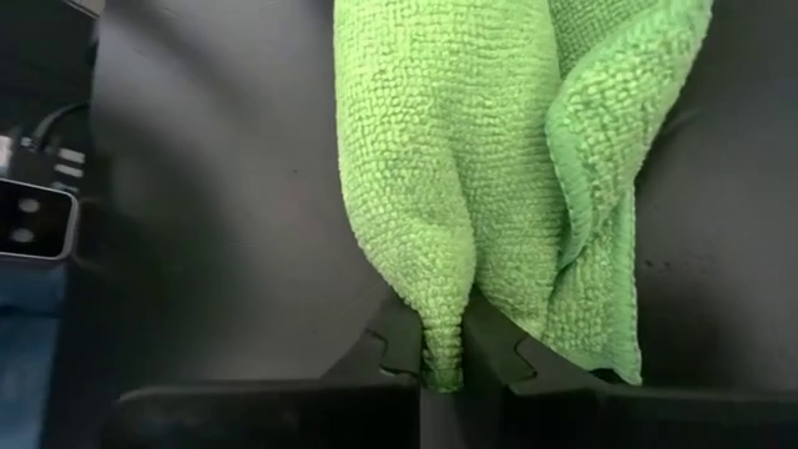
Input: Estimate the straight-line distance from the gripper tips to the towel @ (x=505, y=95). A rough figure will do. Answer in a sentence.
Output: The gap is 5 centimeters.
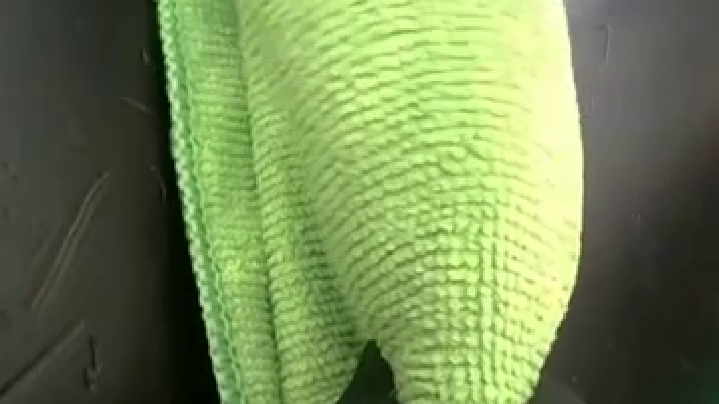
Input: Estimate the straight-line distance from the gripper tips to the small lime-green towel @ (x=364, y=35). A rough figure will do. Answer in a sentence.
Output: The gap is 6 centimeters.
